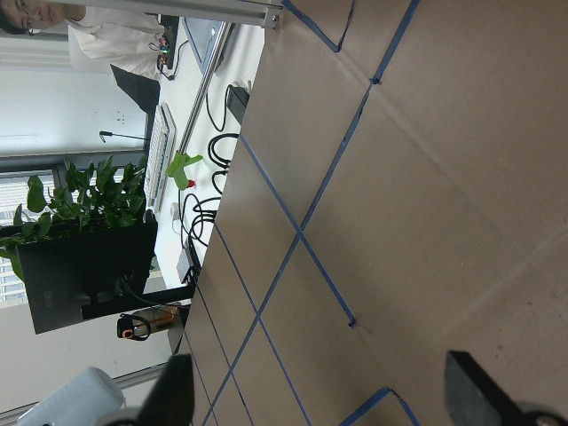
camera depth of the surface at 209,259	95.5 centimetres
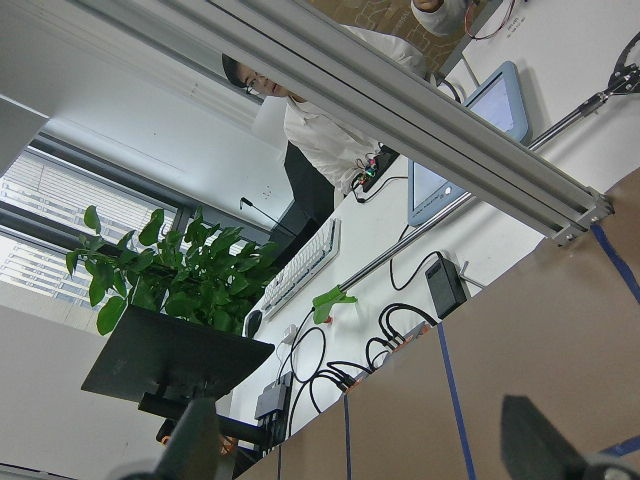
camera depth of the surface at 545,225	49.6 centimetres
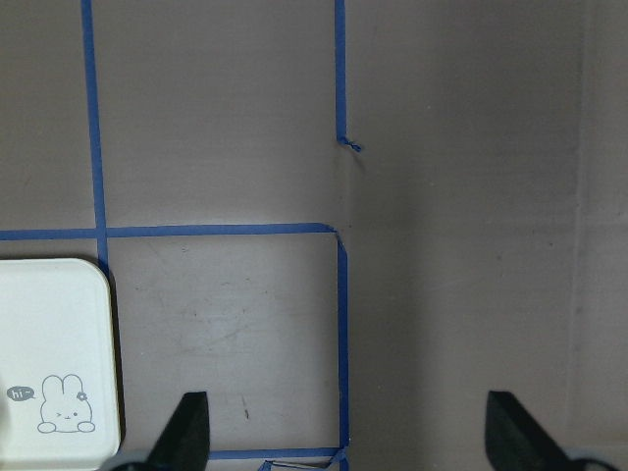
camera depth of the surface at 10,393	46.6 centimetres
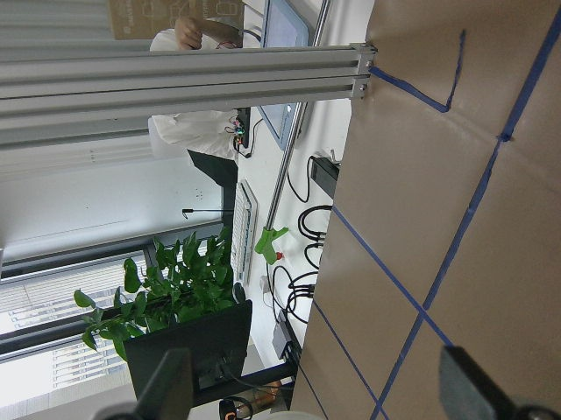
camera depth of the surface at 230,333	106.6 centimetres
